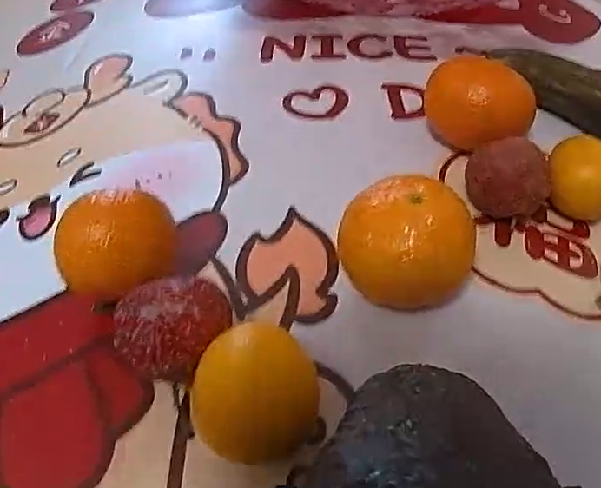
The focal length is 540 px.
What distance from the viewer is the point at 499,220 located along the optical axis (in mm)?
189

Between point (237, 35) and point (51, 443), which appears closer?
point (51, 443)

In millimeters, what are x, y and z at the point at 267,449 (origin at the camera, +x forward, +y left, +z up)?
(120, 9, -48)

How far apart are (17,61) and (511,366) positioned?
33.8 centimetres

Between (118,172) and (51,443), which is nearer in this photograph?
(51,443)

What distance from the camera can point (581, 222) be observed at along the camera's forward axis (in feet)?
0.62

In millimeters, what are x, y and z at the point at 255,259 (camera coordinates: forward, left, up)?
(179, 15, -5)

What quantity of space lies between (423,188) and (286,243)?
0.178 feet

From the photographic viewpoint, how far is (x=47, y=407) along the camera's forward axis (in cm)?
14.7

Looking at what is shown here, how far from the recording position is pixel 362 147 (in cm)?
21.8

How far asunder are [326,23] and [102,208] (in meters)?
0.20

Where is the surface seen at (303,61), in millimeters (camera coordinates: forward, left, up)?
(267, 2, 95)

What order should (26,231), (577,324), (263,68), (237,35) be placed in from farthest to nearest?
(237,35), (263,68), (26,231), (577,324)

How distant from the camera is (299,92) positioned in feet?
0.81

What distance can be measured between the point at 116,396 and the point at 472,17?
0.980ft

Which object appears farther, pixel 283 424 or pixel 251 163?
pixel 251 163

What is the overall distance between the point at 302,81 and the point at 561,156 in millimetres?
128

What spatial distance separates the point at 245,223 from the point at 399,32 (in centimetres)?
17.1

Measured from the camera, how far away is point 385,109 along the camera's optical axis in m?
0.24

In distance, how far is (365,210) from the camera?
15.2 cm

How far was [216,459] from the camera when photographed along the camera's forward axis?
13.4 centimetres

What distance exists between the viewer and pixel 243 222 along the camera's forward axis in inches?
7.51

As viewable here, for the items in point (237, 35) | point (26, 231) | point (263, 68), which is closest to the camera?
point (26, 231)
